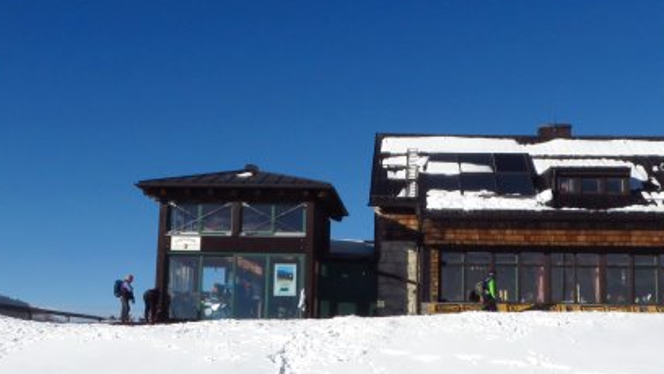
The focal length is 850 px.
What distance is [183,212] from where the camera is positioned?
95.9 ft

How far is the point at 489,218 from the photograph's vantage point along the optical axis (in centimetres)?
2835

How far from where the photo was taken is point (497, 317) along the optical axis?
872 inches

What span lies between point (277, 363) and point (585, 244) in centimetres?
1402

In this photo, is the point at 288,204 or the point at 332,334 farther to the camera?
the point at 288,204

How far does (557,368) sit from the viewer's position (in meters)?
17.1

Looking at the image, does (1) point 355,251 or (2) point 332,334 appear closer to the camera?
(2) point 332,334

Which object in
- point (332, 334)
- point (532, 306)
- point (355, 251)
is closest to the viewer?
point (332, 334)

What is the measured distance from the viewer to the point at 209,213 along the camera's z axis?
2910cm

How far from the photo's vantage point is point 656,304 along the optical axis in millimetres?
27945

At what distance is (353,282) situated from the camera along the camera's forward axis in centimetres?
3127

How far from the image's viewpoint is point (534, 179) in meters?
30.9

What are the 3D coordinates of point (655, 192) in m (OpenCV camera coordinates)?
(11.51, 0.21, 29.60)

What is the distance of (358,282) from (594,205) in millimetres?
8922

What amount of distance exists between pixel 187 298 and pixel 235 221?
9.91 ft

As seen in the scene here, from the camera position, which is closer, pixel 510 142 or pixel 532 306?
pixel 532 306

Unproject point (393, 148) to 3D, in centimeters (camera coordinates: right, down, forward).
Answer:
(253, -157, 3477)

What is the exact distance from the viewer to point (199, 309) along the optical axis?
28.7m

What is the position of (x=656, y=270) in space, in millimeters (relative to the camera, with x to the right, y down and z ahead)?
(11023, 2852, 28232)

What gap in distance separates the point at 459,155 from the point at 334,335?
1391 centimetres

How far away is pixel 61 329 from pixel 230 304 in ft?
21.4

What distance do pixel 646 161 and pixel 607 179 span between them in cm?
361

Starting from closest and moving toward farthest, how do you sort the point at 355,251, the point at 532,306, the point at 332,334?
1. the point at 332,334
2. the point at 532,306
3. the point at 355,251
